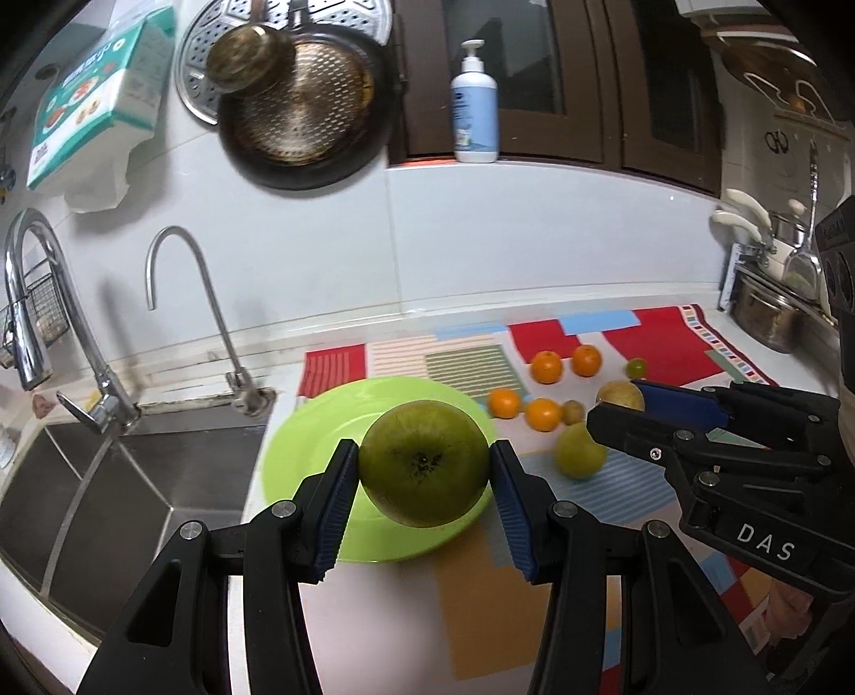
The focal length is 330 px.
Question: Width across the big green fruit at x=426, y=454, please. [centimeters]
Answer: Approx. 4.7 cm.

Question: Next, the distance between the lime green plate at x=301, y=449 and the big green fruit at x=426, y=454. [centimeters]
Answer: Approx. 23.7 cm.

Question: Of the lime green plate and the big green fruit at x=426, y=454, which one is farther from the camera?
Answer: The lime green plate.

